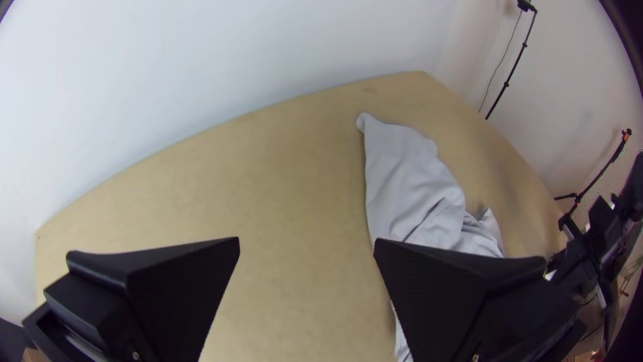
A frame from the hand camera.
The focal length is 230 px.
<question>Need depth of the spot at x=343, y=174 from the camera. In millimeters, please. Digits only.</question>
<answer>369</answer>
<question>what depth is the spot at x=291, y=7 at
In millimeters, please. Digits only.</question>
<answer>339</answer>
<question>between the spot at x=234, y=341 and the spot at x=226, y=248 which is further from camera</question>
<answer>spot at x=234, y=341</answer>
<question>Roughly how much farther back than the spot at x=426, y=195 is the spot at x=215, y=149 in millimeters? Digits only.</question>
<answer>88</answer>
